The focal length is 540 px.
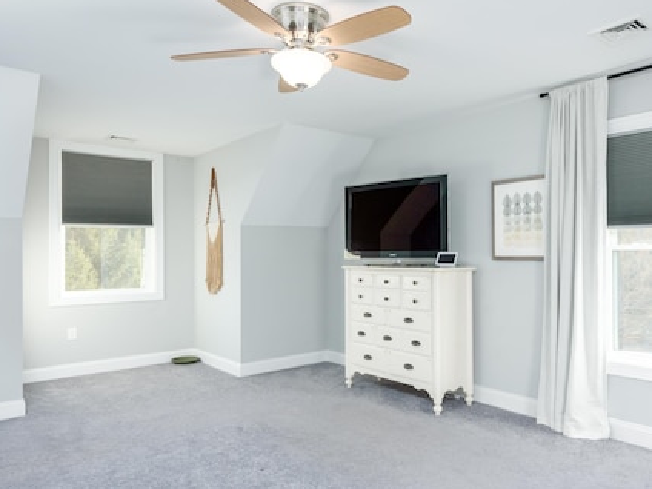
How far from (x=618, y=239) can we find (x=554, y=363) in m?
0.95

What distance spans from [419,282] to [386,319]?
0.49 m

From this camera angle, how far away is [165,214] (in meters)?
6.15

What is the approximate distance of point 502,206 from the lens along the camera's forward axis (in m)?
4.08

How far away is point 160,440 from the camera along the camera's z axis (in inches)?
143

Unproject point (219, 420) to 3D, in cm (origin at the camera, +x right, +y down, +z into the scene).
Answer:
(-77, 129, 400)

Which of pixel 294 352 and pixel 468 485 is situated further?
pixel 294 352

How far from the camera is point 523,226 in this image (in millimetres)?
3923

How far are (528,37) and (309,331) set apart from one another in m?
3.86

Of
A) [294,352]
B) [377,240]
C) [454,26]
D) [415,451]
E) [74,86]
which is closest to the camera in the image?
[454,26]

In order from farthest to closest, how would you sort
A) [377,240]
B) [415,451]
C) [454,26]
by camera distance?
[377,240]
[415,451]
[454,26]

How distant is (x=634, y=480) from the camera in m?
2.71

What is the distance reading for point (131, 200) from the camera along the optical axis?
5.97 m

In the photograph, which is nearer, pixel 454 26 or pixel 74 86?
pixel 454 26

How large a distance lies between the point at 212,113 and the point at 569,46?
8.93 ft

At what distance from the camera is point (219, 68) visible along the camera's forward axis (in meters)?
3.43

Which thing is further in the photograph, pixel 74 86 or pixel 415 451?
pixel 74 86

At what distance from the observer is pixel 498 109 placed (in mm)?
4117

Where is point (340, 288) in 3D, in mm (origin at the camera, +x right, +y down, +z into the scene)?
(167, 475, 5816)

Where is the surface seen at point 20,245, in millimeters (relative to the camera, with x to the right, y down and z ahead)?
(-2313, 12, 4382)

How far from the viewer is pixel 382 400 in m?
4.37

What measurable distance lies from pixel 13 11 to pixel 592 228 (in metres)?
3.39

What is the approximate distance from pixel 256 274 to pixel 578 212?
3.19 metres
